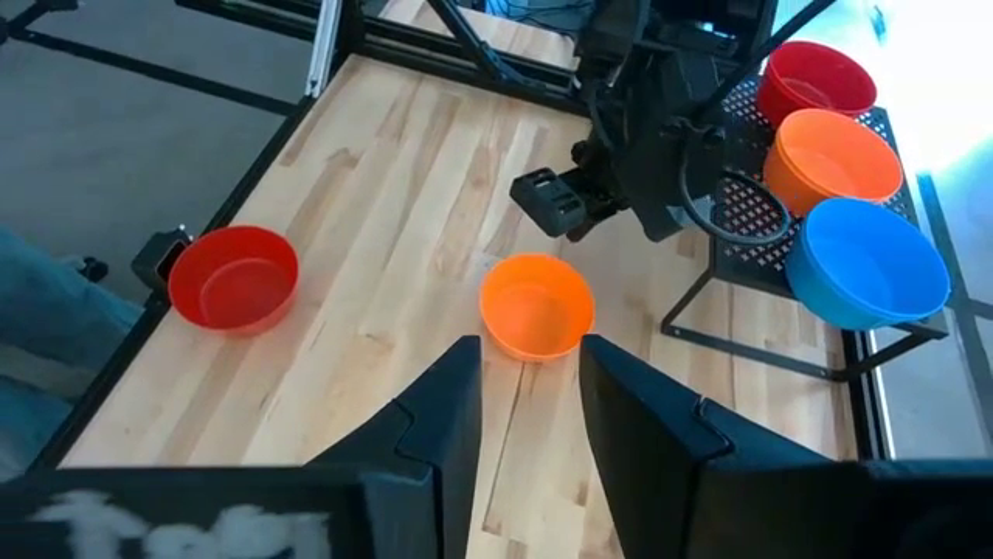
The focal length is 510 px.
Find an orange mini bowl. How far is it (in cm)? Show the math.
Location: (536, 295)
Edges: (512, 256), (561, 354)
Size in pixels = √((561 - 512)² + (354 - 256)²) = 110 px
Actual size ≈ 11.7 cm
Depth = focal length · actual size / size in pixels = 510 · 11.7 / 110 = 54.2 cm
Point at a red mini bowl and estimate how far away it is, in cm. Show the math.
Location: (236, 270)
Edges: (221, 331), (245, 226)
Size in pixels = √((245 - 221)² + (331 - 226)²) = 108 px
Actual size ≈ 11.0 cm
Depth = focal length · actual size / size in pixels = 510 · 11.0 / 108 = 51.9 cm
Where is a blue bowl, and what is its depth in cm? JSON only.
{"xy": [866, 272], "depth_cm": 45.5}
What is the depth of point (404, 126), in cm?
68.8
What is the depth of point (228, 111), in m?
1.787
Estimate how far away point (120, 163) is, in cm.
160.8
